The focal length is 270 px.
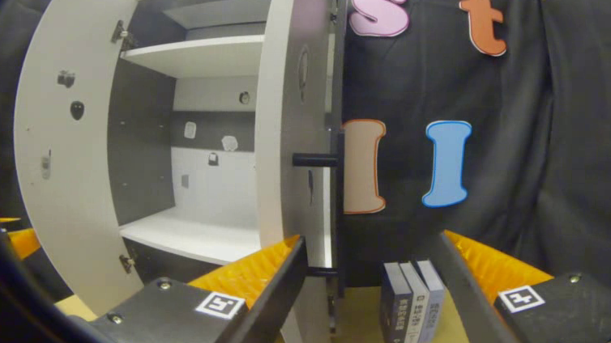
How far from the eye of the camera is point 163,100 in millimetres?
744

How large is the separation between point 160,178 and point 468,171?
1.013m

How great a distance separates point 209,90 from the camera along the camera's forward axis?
0.779 metres

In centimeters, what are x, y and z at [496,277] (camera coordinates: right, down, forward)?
(7.8, 5.9, 8.4)

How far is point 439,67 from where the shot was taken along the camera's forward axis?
26.56 inches

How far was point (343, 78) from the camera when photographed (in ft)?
2.419

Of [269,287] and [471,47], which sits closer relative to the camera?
[269,287]

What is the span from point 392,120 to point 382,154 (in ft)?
0.414

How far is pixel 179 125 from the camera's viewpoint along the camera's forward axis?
81.9 centimetres

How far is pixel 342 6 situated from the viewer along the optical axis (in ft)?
1.203

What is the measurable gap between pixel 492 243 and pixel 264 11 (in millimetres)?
1165

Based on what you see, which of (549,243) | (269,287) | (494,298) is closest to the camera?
(494,298)

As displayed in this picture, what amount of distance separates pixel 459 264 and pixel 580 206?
32.42 inches

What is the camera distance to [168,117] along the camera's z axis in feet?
2.598

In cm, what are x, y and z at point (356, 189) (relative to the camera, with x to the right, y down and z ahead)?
(15.7, 6.7, 80.9)

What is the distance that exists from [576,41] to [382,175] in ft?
2.907

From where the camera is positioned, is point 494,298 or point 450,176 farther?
point 450,176

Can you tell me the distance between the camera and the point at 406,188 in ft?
2.571

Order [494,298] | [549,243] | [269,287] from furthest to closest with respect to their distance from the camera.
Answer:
[549,243] → [269,287] → [494,298]

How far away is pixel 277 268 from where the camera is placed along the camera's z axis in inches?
4.97

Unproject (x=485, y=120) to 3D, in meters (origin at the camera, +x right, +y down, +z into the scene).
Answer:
(0.574, -0.172, 0.676)

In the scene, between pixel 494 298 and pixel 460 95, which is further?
pixel 460 95

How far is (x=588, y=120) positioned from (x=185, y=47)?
1117mm
